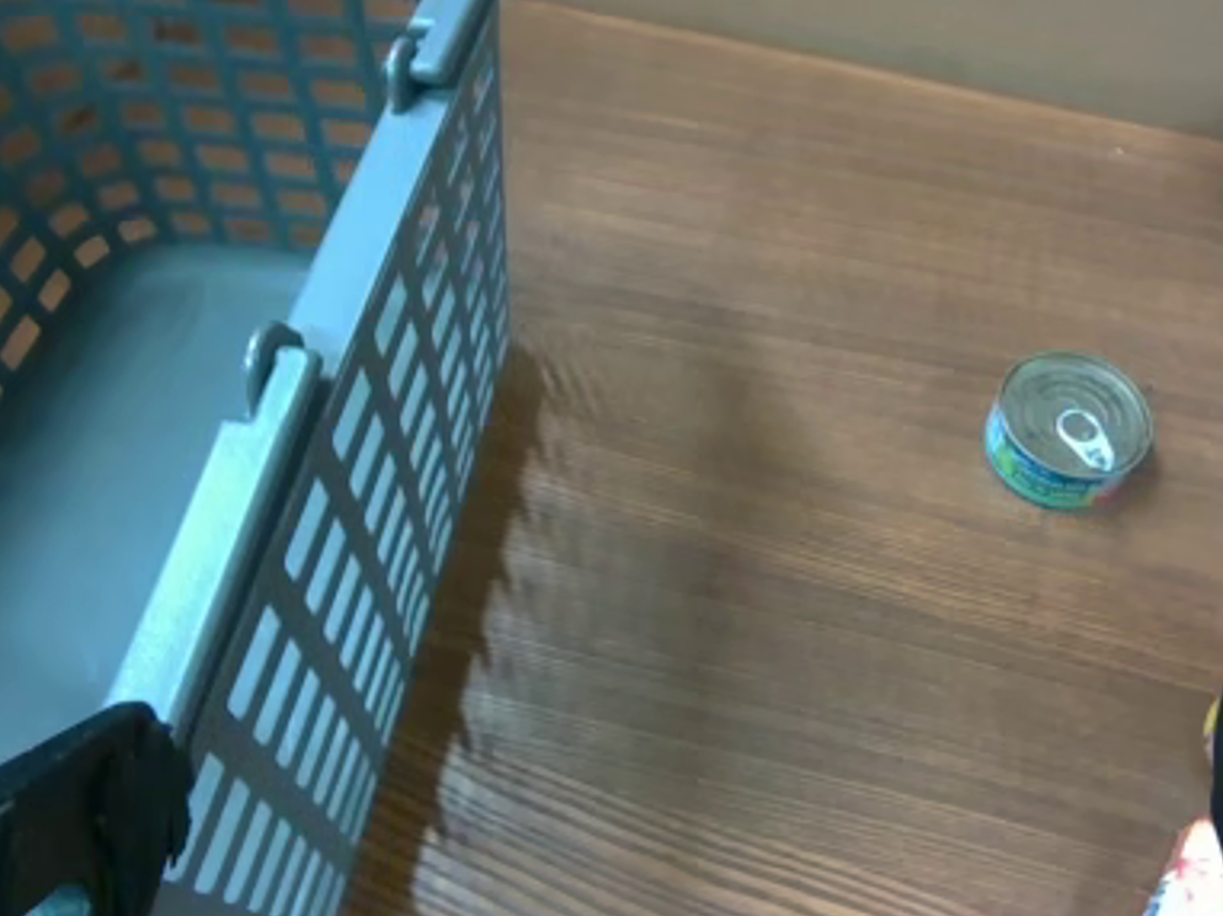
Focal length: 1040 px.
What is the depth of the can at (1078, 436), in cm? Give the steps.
Actual size: about 7.2 cm
Edge pixels: (999, 397), (1137, 466)
Apparent size = sqrt((1137 - 999)^2 + (466 - 397)^2) = 154 px
Distance = focal length * actual size / apparent size = 1040 * 7.2 / 154 = 48.6 cm
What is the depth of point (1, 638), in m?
0.436
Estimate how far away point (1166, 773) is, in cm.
44.3
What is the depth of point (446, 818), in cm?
42.8
